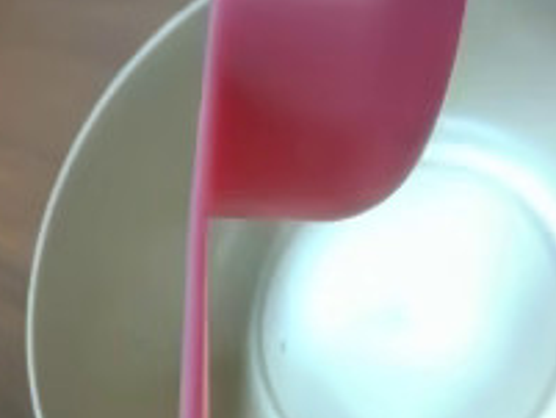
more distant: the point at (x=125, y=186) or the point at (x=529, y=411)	the point at (x=125, y=186)
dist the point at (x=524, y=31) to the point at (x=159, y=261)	5.0 in
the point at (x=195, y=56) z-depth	10.0 in
